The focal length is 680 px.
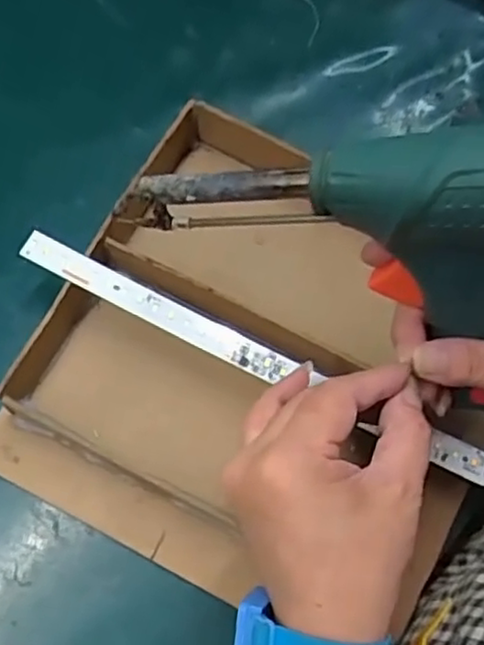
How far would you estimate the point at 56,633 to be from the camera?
343mm

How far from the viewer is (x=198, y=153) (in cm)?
47.1

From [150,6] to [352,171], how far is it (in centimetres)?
32.6

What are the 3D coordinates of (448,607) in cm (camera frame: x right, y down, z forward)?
(9.5, 13.4, 30.8)

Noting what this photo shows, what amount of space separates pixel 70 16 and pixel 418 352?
1.194ft

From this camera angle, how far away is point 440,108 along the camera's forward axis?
507mm

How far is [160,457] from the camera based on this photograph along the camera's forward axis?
383 mm

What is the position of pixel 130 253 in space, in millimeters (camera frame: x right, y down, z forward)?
(-66, -38, 404)

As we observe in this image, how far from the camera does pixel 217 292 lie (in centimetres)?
39.5

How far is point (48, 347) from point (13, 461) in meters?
0.069

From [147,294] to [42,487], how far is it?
12.5cm

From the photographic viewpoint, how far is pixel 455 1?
20.86 inches

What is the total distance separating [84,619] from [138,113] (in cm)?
32.7

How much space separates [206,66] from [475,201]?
299 millimetres

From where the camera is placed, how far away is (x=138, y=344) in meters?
0.400

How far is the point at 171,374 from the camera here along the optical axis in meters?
0.396

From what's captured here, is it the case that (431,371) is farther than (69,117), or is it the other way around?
(69,117)

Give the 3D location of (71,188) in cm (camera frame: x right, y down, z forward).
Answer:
(-11.2, -8.4, 45.2)

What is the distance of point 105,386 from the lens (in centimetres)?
39.4
